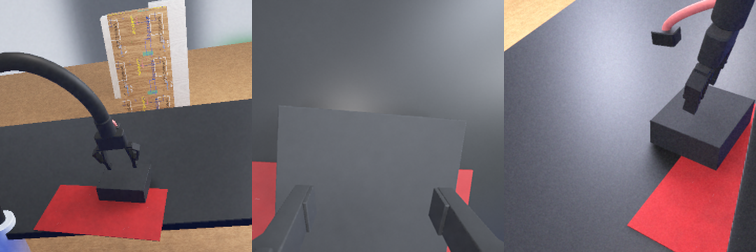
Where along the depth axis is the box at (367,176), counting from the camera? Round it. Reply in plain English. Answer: Maybe 0.13 m.
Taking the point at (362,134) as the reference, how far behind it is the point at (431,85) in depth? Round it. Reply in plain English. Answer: By about 0.07 m.
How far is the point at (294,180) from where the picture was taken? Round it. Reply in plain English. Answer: About 0.12 m from the camera.
